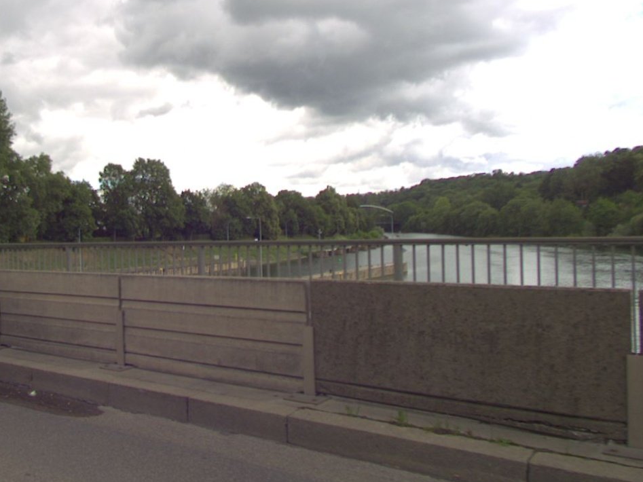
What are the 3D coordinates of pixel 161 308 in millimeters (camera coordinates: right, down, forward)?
(-1445, 597, 5992)

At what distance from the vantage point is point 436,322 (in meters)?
4.77

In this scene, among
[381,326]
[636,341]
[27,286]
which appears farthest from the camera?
[27,286]

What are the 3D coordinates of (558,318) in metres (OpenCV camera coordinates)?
(1.37, 0.45, 4.43)

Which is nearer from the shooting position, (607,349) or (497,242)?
(607,349)

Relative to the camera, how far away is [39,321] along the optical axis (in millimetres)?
6905

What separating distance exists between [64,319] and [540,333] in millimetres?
4551

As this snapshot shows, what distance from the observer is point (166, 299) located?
6.03 metres

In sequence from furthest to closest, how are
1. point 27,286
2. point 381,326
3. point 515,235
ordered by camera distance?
point 27,286, point 515,235, point 381,326

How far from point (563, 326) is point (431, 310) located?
79cm

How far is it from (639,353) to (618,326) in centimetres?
17

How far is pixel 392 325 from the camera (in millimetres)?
4922

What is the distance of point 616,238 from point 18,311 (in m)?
5.77

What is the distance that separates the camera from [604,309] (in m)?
4.30

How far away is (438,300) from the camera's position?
4.74 m

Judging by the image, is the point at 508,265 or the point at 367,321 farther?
the point at 508,265

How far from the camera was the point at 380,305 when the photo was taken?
16.3 ft

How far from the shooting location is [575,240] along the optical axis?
5.90 metres

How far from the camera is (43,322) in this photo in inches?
271

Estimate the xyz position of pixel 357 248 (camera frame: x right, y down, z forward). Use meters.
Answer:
(0.32, 0.07, 6.74)

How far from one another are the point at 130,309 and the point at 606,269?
3999mm

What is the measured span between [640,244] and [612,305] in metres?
1.56
